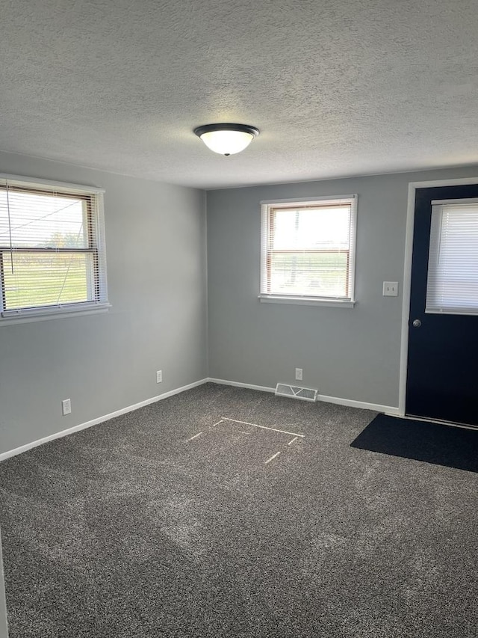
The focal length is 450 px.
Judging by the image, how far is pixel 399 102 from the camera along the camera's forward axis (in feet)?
6.98

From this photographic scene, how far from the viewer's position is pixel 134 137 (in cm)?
276

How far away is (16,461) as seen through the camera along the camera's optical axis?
3314mm

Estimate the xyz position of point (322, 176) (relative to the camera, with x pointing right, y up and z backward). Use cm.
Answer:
(78, 133, -424)

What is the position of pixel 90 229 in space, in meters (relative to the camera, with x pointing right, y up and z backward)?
(-1.29, 0.78, -3.94)

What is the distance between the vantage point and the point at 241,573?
2.18m

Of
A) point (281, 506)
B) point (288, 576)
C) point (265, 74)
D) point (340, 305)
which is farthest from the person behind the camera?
point (340, 305)

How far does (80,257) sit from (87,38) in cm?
255

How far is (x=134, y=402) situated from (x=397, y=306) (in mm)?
2685

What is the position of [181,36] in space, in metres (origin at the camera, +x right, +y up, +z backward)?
(-0.19, 0.91, -1.46)

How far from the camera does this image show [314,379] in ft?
15.5

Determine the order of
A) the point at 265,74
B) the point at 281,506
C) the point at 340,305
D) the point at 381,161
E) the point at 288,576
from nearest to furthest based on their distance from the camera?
the point at 265,74
the point at 288,576
the point at 281,506
the point at 381,161
the point at 340,305

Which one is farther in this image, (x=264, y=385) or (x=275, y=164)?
(x=264, y=385)

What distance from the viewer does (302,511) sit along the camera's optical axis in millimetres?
2697

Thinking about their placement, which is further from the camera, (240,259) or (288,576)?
(240,259)

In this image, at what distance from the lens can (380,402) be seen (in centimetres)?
440

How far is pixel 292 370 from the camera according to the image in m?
4.86

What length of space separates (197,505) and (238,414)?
1604 mm

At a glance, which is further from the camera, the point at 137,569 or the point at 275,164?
the point at 275,164

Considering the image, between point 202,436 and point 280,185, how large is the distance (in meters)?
2.62

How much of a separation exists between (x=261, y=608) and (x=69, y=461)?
1.92 metres

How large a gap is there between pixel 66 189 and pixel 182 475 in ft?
7.90

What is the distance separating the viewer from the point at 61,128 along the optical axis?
256cm
